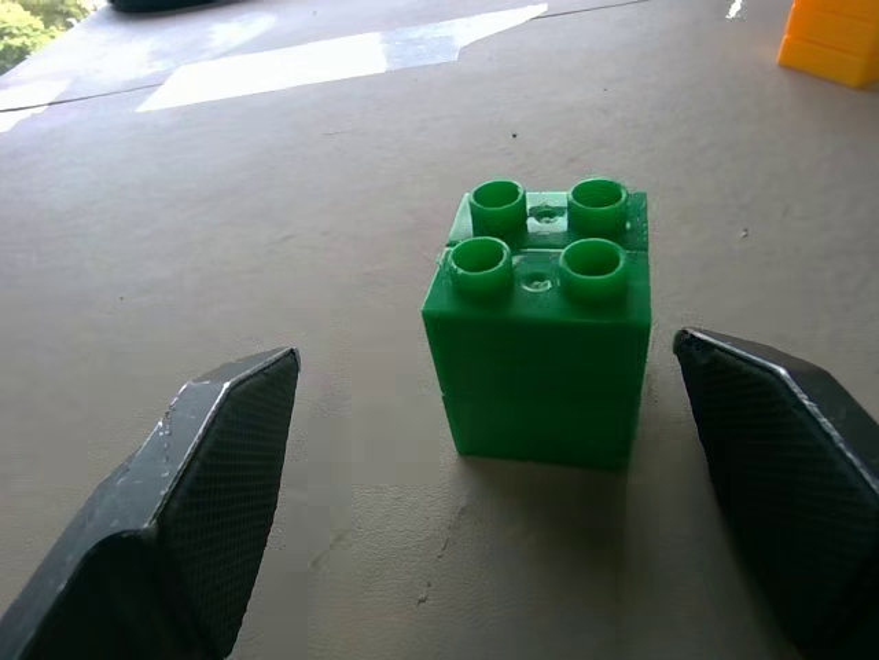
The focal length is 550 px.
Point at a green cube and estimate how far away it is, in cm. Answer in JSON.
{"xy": [539, 327], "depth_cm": 7.5}
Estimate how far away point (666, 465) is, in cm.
9.5
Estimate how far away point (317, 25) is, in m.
0.31
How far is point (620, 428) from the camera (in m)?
0.08
